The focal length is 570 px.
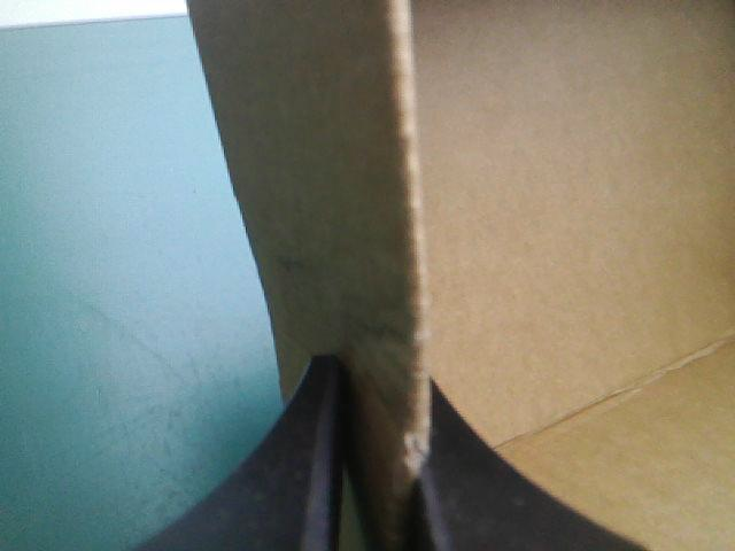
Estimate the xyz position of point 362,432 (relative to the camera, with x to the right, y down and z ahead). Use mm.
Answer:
(0, 36, 111)

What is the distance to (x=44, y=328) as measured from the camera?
0.350 m

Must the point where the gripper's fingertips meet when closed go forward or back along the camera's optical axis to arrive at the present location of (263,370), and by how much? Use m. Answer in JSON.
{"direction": "forward", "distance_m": 0.258}

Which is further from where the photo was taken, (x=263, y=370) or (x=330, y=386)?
(x=263, y=370)

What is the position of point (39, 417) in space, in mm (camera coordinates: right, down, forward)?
(-183, 97, 325)

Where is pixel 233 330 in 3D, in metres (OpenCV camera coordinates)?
(-0.088, 0.057, 0.386)

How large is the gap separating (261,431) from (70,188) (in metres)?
0.218

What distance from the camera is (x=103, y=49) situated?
48.4 centimetres

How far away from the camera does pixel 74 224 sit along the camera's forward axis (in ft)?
1.285

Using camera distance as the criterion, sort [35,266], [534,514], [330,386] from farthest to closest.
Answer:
[35,266], [330,386], [534,514]

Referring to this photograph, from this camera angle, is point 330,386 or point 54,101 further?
point 54,101

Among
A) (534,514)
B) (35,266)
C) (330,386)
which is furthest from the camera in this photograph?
(35,266)

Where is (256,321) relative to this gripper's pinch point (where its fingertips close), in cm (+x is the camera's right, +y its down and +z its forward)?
(-7.5, 2.1, 27.4)

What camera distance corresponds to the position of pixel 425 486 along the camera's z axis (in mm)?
72

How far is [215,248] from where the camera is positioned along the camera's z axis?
413 mm

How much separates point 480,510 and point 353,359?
0.048 meters

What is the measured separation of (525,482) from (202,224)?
379mm

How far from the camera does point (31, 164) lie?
1.335ft

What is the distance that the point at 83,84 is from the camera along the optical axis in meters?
0.459

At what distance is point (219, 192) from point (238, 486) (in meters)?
0.387

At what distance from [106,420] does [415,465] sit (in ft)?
1.017

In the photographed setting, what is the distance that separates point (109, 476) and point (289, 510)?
11.94 inches

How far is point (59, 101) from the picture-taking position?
44.3 cm

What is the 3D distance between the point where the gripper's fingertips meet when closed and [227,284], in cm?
29.8

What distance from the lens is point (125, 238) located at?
0.398m

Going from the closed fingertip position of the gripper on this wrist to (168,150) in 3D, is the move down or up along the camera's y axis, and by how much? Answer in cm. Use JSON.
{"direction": "up", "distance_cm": 10.7}
